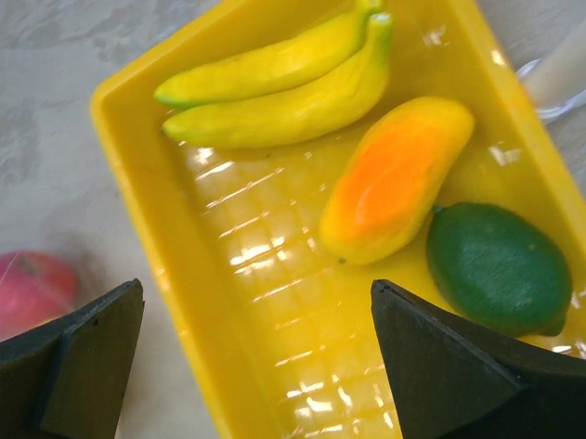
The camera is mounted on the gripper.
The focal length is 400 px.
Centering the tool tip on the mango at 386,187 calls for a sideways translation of 0.075 meters right.
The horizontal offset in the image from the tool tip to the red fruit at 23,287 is 0.180 meters left.
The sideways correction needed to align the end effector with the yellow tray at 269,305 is 0.008 meters right.
